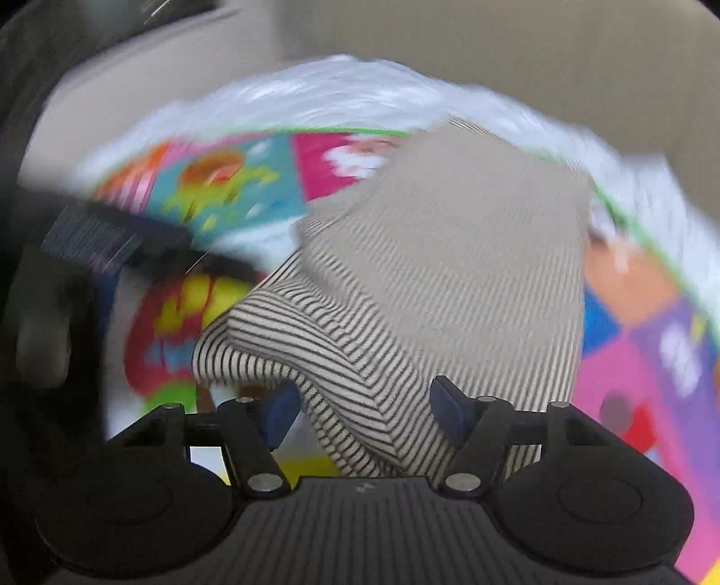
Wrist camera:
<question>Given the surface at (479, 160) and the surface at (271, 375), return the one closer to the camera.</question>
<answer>The surface at (271, 375), it seems.</answer>
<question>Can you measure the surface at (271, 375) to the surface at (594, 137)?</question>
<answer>I'd say 556 millimetres.</answer>
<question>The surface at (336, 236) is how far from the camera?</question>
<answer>Estimated at 217 millimetres.</answer>
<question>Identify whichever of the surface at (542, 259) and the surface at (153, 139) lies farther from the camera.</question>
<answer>The surface at (153, 139) is more distant.</answer>
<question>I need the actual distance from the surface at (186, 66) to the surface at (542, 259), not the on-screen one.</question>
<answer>It comes to 1661 millimetres.</answer>
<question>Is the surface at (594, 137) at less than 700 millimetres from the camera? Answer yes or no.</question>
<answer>yes</answer>
